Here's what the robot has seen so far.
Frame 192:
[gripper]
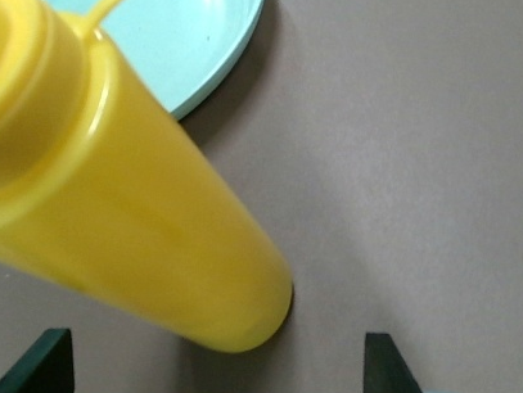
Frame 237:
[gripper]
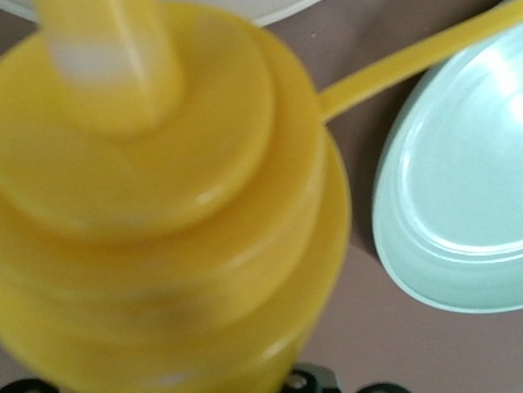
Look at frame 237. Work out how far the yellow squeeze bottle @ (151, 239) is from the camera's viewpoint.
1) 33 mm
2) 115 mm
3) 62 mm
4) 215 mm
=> 2
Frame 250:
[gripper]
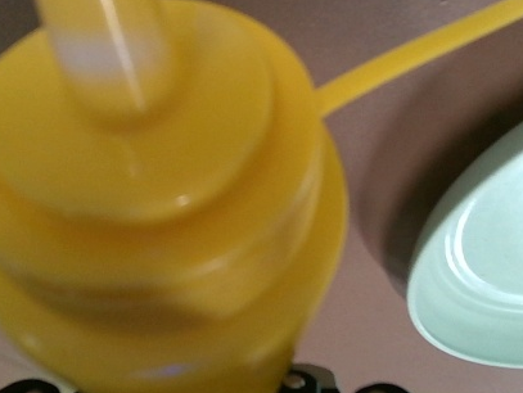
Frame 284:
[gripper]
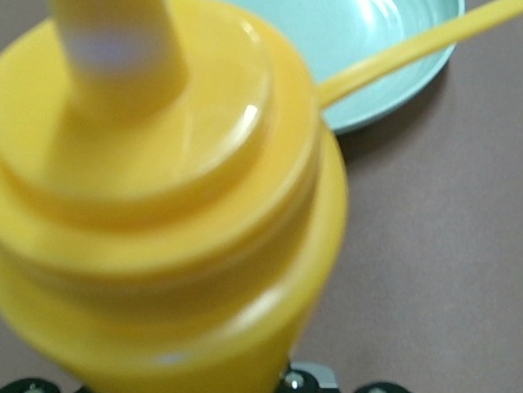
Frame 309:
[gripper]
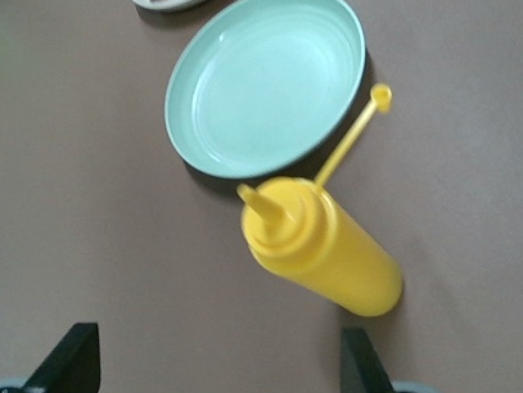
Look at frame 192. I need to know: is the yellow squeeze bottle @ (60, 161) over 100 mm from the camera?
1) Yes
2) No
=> 2
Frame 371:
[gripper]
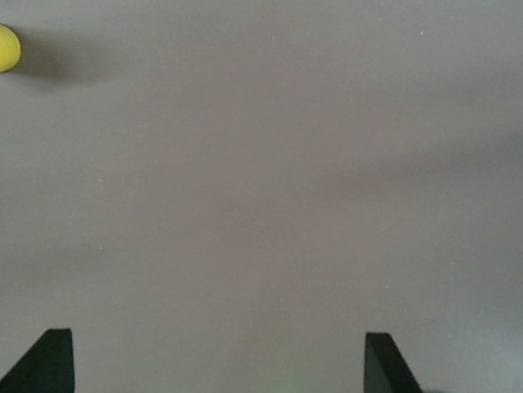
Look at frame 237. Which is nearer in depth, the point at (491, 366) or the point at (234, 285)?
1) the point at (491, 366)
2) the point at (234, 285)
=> 2
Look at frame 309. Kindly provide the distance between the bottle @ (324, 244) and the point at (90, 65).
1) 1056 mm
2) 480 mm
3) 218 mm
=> 2
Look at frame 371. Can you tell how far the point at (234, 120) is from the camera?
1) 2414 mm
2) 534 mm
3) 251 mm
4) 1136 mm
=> 2
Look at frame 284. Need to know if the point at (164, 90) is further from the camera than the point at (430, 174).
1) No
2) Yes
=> 1
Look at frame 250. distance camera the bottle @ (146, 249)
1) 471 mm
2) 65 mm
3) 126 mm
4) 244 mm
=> 3
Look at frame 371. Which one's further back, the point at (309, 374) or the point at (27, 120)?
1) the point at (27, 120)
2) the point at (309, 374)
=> 2
